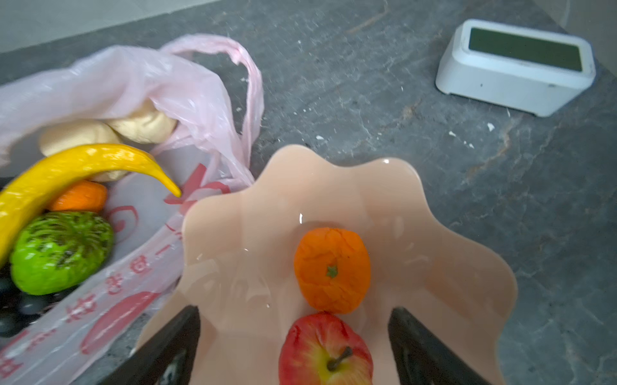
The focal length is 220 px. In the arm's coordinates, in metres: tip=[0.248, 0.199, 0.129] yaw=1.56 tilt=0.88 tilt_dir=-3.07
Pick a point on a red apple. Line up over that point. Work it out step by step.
Red apple: pixel (325, 350)
Spot straight below the gripper: (304, 303)
Offset right in the image ≈ 0.015 m
Offset up in the image ≈ -0.022 m
Image right, in the arm's axes = (cos(yaw), sin(yaw)) = (cos(1.56), sin(1.56)) = (0.011, 1.000)
Image up, in the arm's axes = (-sin(yaw), cos(yaw)) = (-1.000, 0.011)
Move = offset right × image right + offset up × image up = 0.015 × (0.011, 1.000) + (-0.022) × (-1.000, 0.011) = (0.022, 0.015) m
Target = tip + move = (0.248, 0.199) + (0.022, 0.015) = (0.270, 0.214) m
Length of the move = √(0.022² + 0.015²) = 0.027 m
Lined up to begin with (within 0.02 m)? 0.027 ≥ 0.02, so no
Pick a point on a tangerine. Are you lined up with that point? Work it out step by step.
Tangerine: pixel (79, 196)
Spot straight below the gripper: (304, 303)
Offset right in the image ≈ -0.237 m
Offset up in the image ≈ 0.099 m
Image right, in the arm's axes = (cos(yaw), sin(yaw)) = (cos(1.56), sin(1.56)) = (0.011, 1.000)
Image up, in the arm's axes = (-sin(yaw), cos(yaw)) = (-1.000, 0.011)
Move = offset right × image right + offset up × image up = -0.237 × (0.011, 1.000) + 0.099 × (-1.000, 0.011) = (-0.102, -0.236) m
Target = tip + move = (0.248, 0.199) + (-0.102, -0.236) = (0.146, -0.037) m
Length of the move = √((-0.102)² + (-0.236)²) = 0.257 m
Lined up (within 0.02 m)? 0.257 ≥ 0.02, so no
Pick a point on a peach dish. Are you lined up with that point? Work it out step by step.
Peach dish: pixel (451, 266)
Spot straight below the gripper: (304, 303)
Offset right in the image ≈ 0.116 m
Offset up in the image ≈ 0.025 m
Image right, in the arm's axes = (cos(yaw), sin(yaw)) = (cos(1.56), sin(1.56)) = (0.011, 1.000)
Image up, in the arm's axes = (-sin(yaw), cos(yaw)) = (-1.000, 0.011)
Move = offset right × image right + offset up × image up = 0.116 × (0.011, 1.000) + 0.025 × (-1.000, 0.011) = (-0.024, 0.116) m
Target = tip + move = (0.248, 0.199) + (-0.024, 0.116) = (0.224, 0.315) m
Length of the move = √((-0.024)² + 0.116²) = 0.118 m
Lined up (within 0.02 m)? 0.118 ≥ 0.02, so no
